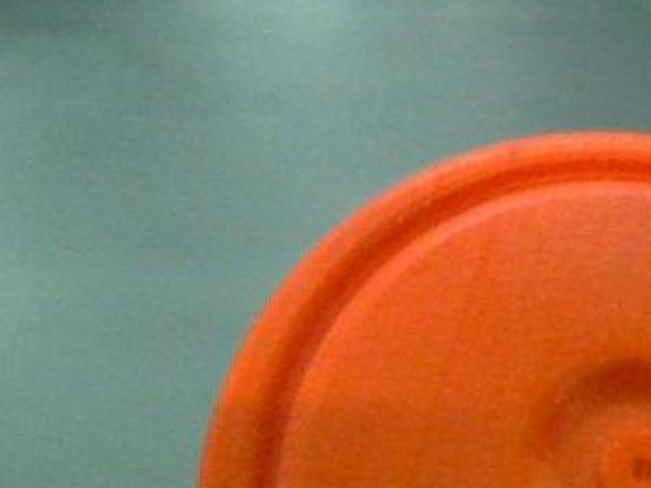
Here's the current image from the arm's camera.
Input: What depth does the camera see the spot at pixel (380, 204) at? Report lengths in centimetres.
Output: Approx. 8.2 centimetres
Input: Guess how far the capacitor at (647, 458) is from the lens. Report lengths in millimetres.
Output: Approx. 75 millimetres
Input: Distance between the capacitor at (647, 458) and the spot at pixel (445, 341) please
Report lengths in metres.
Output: Approx. 0.021 metres
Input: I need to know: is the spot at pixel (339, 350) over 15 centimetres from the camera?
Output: Nope
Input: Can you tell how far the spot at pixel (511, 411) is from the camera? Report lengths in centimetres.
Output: Approx. 7.8 centimetres
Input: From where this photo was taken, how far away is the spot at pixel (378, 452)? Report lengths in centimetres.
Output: Approx. 7.9 centimetres
